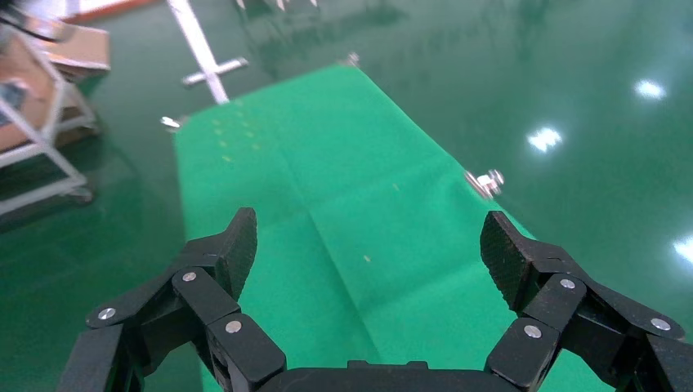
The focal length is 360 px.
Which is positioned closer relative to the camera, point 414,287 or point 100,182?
point 414,287

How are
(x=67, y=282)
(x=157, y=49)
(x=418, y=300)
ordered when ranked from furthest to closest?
(x=157, y=49) > (x=67, y=282) > (x=418, y=300)

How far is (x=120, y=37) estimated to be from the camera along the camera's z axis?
315.4 cm

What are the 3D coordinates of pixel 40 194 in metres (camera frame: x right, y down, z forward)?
(-1.427, -0.024, 1.632)

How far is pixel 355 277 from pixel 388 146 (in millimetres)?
333

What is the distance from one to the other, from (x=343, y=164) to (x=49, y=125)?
1.528 metres

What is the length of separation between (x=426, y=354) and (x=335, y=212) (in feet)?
1.053

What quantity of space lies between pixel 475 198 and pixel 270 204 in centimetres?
42.2

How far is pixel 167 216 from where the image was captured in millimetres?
1548

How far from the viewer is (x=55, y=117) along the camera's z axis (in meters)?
1.629

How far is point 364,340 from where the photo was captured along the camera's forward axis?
0.548m

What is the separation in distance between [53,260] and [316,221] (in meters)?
1.445

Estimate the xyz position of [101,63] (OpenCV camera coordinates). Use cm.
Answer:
(-189.1, -104.7, 270.0)

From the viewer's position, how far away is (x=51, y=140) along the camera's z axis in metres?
1.523

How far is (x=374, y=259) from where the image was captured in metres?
0.634

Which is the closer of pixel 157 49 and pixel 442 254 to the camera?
pixel 442 254

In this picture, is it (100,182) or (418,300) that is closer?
(418,300)

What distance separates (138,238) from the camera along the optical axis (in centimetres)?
149.4

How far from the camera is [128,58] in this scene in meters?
2.800

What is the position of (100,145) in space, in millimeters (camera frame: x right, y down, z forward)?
(-1416, -310, 2018)

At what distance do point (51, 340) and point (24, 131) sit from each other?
2.713 feet

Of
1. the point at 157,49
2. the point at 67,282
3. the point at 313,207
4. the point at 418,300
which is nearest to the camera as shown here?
the point at 418,300

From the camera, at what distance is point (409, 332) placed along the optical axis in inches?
21.16
